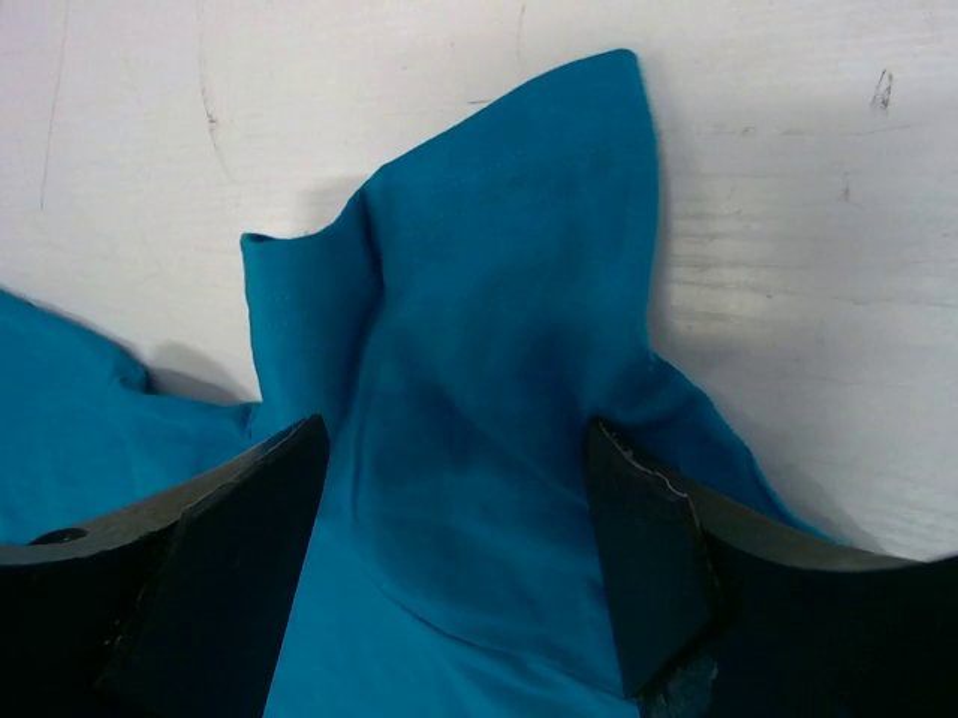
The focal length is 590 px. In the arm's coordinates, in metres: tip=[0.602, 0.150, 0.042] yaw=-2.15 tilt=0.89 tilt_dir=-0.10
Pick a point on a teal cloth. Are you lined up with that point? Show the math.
Teal cloth: at (460, 320)
Going straight down, the gripper lands at: (472, 426)
Error right in the image: about -0.003 m
Error up in the image: about 0.028 m
Image right, in the arm's axes = (cos(yaw), sin(yaw)) = (cos(-2.15), sin(-2.15)) = (-0.547, -0.837)
Image up, in the arm's axes = (-sin(yaw), cos(yaw)) = (0.837, -0.547)
Move = error right * image right + error up * image up = -0.003 * (-0.547, -0.837) + 0.028 * (0.837, -0.547) = (0.025, -0.013) m
Goal = tip + move = (0.602, 0.150) + (0.025, -0.013) = (0.627, 0.137) m
Length of the move = sqrt(0.025^2 + (-0.013)^2) = 0.028 m
Lined up (within 0.02 m)? 0.028 >= 0.02, so no
